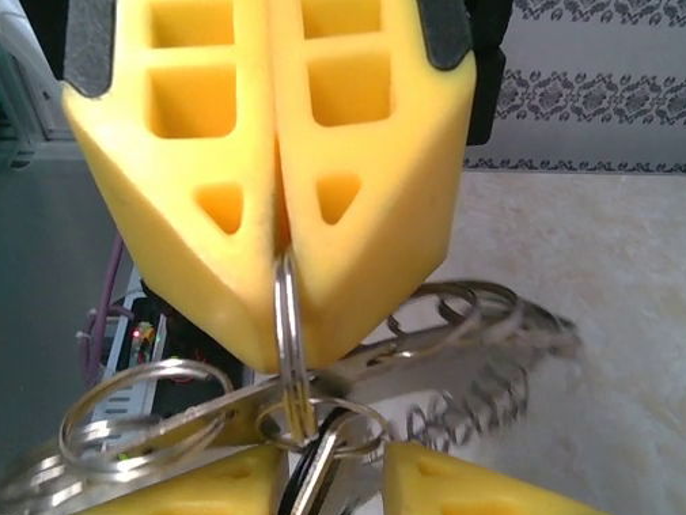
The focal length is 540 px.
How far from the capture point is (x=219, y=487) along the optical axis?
73 mm

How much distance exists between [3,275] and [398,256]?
1.855ft

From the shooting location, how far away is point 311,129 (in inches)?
2.42

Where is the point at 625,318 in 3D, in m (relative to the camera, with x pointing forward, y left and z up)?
(0.538, -0.284, -0.062)

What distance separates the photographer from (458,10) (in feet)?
0.226

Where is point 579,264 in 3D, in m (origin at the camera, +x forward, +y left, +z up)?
(0.587, -0.259, -0.008)

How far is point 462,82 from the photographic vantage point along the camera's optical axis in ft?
0.213

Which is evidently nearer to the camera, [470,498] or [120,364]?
[470,498]

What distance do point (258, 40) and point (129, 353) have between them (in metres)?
0.456

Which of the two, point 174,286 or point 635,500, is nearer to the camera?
point 174,286

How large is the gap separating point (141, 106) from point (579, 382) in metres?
0.500

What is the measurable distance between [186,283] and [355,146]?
0.088ft

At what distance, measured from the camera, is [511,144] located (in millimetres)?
748

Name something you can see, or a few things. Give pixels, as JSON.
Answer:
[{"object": "tiny key", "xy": [314, 499]}, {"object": "flat grey keyring", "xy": [443, 377]}]

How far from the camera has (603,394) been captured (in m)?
0.475

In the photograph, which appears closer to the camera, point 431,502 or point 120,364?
point 431,502

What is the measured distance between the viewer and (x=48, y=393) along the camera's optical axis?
43.6 cm

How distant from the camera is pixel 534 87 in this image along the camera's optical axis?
2.256 ft
